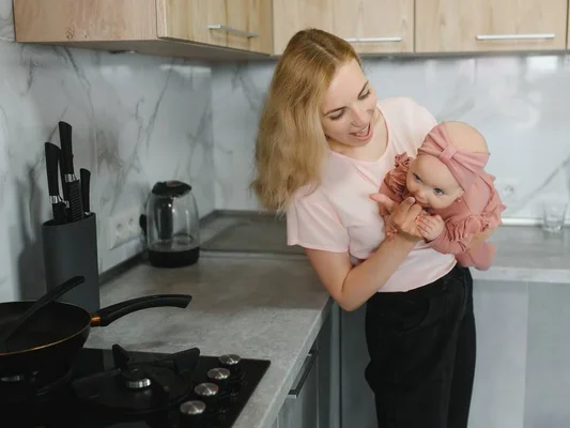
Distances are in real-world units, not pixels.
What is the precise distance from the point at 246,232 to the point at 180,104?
18.3 inches

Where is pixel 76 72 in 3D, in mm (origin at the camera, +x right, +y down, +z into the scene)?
(-471, -320, 1605)

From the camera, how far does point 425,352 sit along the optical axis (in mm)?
1506

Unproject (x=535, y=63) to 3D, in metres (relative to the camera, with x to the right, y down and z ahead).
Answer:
(0.80, -0.48, 2.28)

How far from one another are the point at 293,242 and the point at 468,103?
3.81ft

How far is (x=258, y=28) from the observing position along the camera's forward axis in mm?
1937

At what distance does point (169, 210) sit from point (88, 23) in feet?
2.41

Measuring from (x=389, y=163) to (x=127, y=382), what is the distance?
0.67 metres

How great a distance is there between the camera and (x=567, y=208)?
233 centimetres

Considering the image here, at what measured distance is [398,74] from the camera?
2.36 m

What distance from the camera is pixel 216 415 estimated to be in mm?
1057

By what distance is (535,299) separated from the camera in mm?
2311

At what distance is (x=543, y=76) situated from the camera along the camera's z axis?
7.47ft

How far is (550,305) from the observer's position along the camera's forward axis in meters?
2.31

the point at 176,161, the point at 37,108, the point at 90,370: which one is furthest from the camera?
the point at 176,161

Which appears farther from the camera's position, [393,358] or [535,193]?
[535,193]

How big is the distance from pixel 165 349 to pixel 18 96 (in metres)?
0.57

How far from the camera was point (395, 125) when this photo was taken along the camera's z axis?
1506 millimetres

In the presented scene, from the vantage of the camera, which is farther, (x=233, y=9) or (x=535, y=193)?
(x=535, y=193)

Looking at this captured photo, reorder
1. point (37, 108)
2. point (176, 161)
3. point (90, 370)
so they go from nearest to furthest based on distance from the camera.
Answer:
point (90, 370), point (37, 108), point (176, 161)

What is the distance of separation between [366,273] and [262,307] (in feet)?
0.95

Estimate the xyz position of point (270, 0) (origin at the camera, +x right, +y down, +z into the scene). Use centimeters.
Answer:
(-4, -61, 204)

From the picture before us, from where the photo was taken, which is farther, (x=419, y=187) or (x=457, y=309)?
(x=457, y=309)
